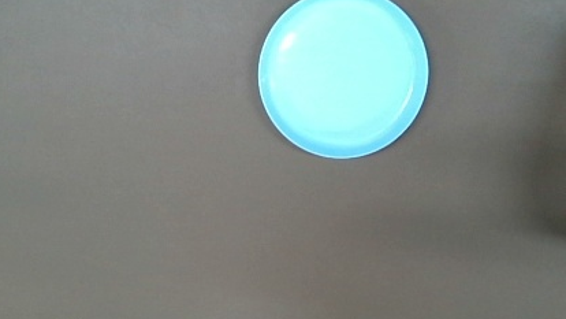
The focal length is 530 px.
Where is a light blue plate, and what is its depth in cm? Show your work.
Pixel: (345, 59)
Edges: (259, 73), (428, 73)
Span in pixels = 428 − 259 = 169 px
True span ≈ 18.6 cm
Distance from the camera = focal length × true span / span in pixels = 530 × 18.6 / 169 = 58.3 cm
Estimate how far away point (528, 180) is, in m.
0.600
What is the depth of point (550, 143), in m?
0.591
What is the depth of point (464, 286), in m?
0.628
